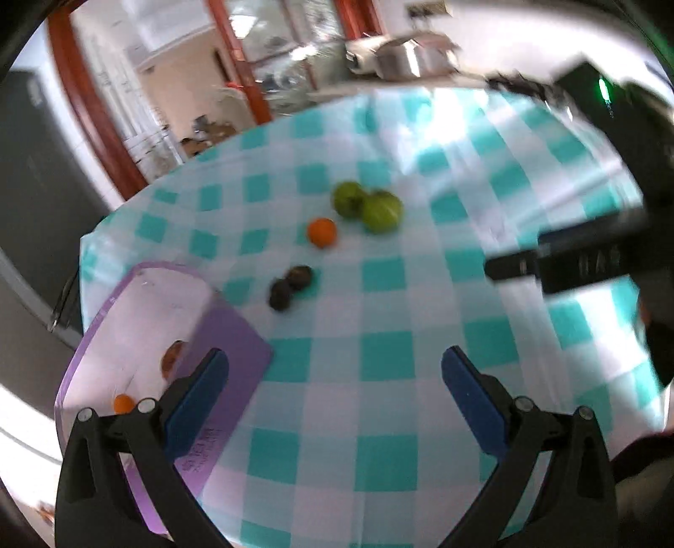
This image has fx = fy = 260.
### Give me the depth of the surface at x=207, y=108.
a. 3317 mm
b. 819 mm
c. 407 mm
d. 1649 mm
a

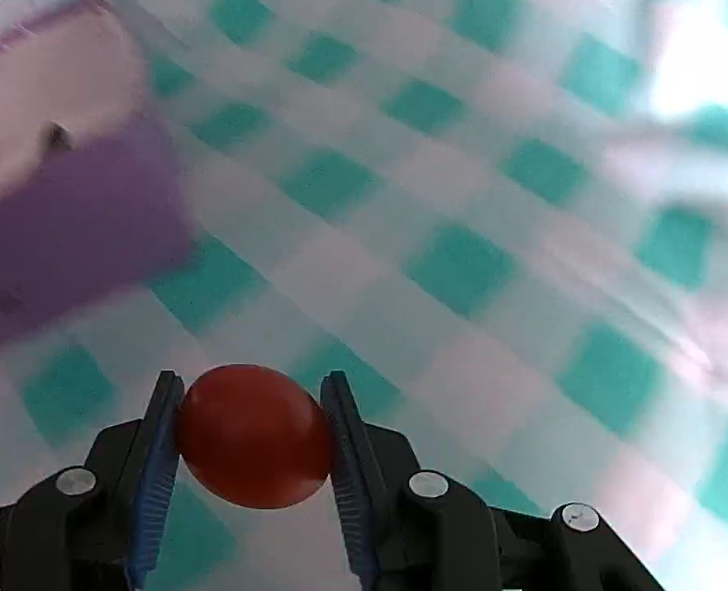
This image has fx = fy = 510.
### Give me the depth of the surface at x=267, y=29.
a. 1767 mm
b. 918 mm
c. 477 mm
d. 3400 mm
c

